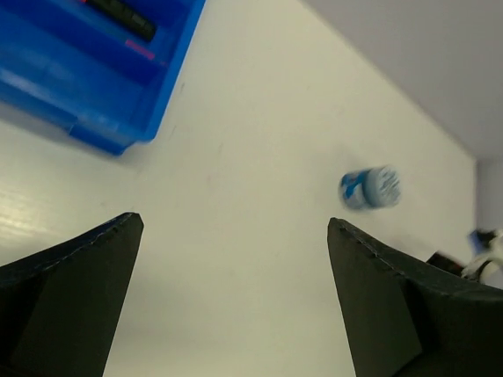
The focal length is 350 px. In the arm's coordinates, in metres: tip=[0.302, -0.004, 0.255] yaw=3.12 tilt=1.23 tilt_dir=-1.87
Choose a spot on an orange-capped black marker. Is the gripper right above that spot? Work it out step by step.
Orange-capped black marker: at (104, 0)
Going straight down, the gripper lands at: (92, 249)
Error right in the picture ≈ -0.026 m, ignoring height (the point only appears right of the landing spot because of the viewpoint)
Error up in the picture ≈ 0.251 m
Picture right, in the arm's axes = (cos(yaw), sin(yaw)) = (cos(3.12), sin(3.12)) = (-1.000, 0.022)
Picture up, in the arm's axes = (-sin(yaw), cos(yaw)) = (-0.022, -1.000)
Move = error right * picture right + error up * picture up = -0.026 * (-1.000, 0.022) + 0.251 * (-0.022, -1.000) = (0.020, -0.252) m
New position = tip + move = (0.302, -0.004) + (0.020, -0.252) = (0.322, -0.256) m
Distance to move = sqrt(0.020^2 + (-0.252)^2) = 0.253 m
Lined up (within 0.02 m)? 0.253 >= 0.02, so no
